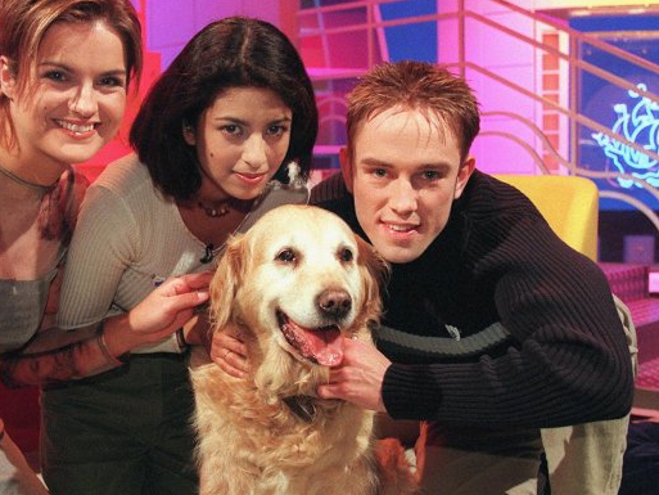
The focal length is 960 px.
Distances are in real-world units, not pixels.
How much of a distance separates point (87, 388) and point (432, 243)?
36.2 inches

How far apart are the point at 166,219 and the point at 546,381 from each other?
0.93 m

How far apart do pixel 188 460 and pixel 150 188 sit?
72 centimetres

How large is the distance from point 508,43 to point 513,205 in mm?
7389

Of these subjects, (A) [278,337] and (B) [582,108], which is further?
(B) [582,108]

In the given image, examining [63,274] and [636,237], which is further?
[636,237]

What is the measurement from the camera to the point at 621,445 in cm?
217

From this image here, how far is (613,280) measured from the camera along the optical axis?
19.0 ft

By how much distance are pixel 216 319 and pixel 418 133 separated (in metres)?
0.58

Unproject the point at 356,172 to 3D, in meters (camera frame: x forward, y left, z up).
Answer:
(2.15, -0.06, 0.16)

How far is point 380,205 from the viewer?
208 centimetres

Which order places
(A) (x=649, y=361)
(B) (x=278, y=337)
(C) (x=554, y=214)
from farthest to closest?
(A) (x=649, y=361)
(C) (x=554, y=214)
(B) (x=278, y=337)

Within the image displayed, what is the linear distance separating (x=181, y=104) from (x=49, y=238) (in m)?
0.42

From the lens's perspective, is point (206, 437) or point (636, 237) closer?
point (206, 437)

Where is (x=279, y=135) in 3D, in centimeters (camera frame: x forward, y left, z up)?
(220, 12, 26)

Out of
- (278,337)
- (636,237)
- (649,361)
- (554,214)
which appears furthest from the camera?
(636,237)

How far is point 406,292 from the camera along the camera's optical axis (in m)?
2.26

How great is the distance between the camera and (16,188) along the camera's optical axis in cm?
197

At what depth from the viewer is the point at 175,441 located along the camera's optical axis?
2418mm

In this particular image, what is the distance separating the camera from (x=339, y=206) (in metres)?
2.28

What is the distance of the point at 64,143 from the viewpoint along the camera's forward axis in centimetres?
188

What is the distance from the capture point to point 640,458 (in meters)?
3.10

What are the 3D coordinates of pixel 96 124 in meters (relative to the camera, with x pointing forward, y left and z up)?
(1.91, 0.47, 0.25)
